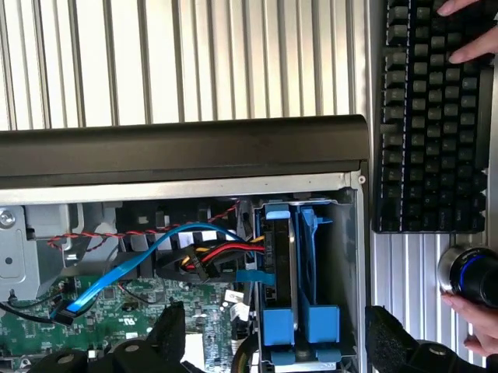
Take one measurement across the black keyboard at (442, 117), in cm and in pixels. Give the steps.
True span ≈ 12.0 cm
Edge pixels: (380, 114), (489, 120)
Span in the image = √((489 − 380)² + (120 − 114)²) = 109 px
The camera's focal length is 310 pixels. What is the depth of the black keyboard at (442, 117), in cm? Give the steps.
Distance from the camera = focal length × true span / span in the image = 310 × 12.0 / 109 = 34.1 cm
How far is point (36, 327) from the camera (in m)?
0.351
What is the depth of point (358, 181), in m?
0.196
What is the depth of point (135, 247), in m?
0.271
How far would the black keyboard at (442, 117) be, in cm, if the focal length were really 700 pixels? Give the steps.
Distance from the camera = focal length × true span / span in the image = 700 × 12.0 / 109 = 77.1 cm
